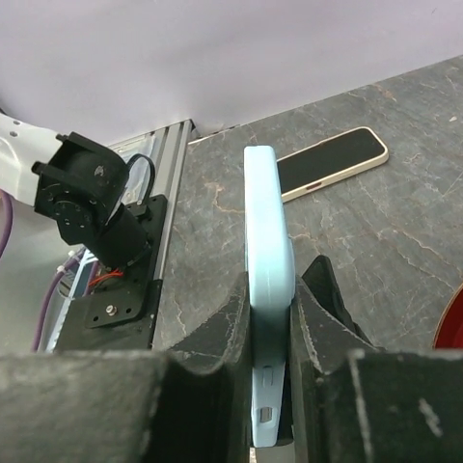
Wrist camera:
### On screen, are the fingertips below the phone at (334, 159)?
Yes.

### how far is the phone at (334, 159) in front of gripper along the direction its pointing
Looks like 0.284 m.

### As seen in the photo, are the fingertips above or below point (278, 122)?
In the photo, the fingertips are below point (278, 122).

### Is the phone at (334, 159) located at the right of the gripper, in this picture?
yes

